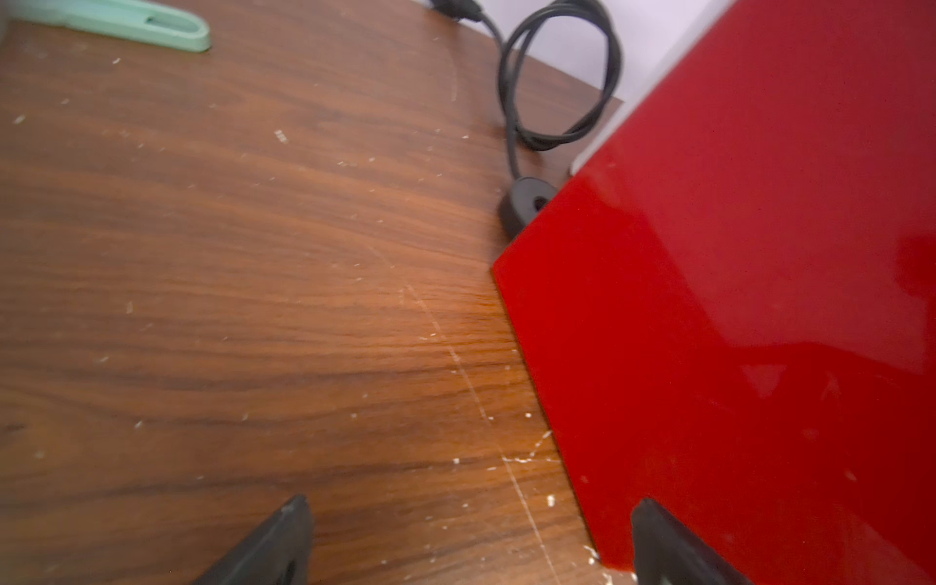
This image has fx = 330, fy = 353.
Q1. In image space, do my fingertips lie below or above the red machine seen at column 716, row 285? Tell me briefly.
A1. The fingertips appear below the red machine seen at column 716, row 285 in the shot.

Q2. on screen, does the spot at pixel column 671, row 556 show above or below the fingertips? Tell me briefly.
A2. In the picture, the spot at pixel column 671, row 556 is below the fingertips.

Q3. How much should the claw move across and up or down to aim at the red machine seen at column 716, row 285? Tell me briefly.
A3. Roughly 0.093 metres to the right and 0.039 metres up.

